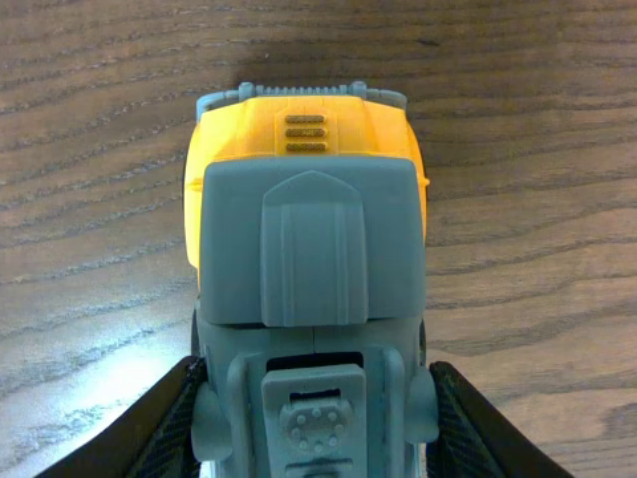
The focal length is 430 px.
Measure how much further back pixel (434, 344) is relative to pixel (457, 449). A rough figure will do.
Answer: 7 centimetres
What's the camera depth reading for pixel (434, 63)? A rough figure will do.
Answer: 13 centimetres
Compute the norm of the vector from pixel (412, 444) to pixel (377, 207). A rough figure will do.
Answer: 5 centimetres
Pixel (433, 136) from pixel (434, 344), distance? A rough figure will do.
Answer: 7 centimetres
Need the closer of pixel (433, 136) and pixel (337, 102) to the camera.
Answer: pixel (337, 102)
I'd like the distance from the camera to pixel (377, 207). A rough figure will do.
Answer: 8 centimetres
